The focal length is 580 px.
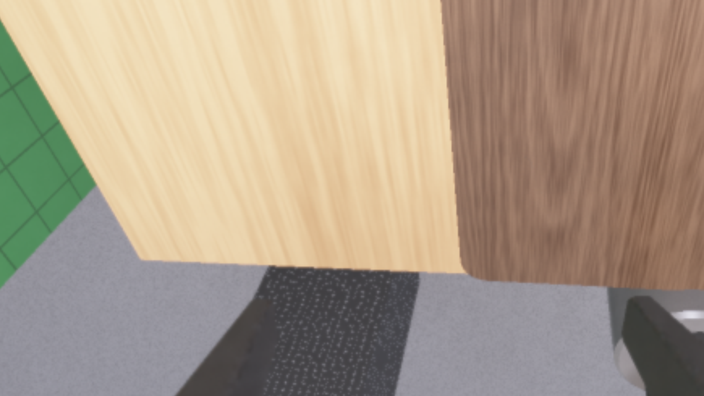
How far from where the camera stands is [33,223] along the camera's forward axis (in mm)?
498

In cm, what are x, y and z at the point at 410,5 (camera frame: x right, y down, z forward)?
(2.7, -8.9, 27.3)

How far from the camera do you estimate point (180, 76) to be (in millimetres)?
331

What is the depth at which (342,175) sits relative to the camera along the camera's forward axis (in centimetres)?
34.7

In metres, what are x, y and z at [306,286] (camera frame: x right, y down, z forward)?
(-0.109, 0.218, 1.430)

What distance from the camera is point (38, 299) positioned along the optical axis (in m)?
2.316

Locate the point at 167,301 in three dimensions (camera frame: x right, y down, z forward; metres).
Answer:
(-0.651, 0.370, 2.121)

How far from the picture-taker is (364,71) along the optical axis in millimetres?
300

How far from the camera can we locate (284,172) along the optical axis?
1.169ft

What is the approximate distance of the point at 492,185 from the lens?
12.71 inches

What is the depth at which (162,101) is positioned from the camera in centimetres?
34.5

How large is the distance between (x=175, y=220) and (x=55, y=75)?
11.3 cm

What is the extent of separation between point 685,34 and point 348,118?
167 millimetres

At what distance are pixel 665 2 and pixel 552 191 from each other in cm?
11.1

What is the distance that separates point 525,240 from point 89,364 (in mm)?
2623

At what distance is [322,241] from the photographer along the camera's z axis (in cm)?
38.6

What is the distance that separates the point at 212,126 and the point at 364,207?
10.0cm
